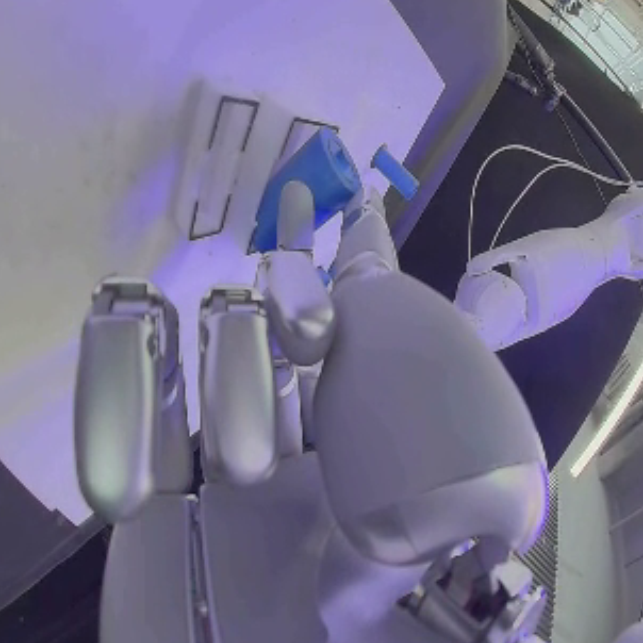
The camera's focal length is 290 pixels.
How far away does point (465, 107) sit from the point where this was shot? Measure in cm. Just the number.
36.2

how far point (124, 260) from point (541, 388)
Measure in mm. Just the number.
1153

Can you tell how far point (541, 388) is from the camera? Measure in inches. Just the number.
32.9

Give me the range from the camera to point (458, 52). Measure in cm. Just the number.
22.2

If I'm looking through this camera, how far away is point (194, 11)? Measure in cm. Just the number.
6.5

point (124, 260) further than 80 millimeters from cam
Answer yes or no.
yes

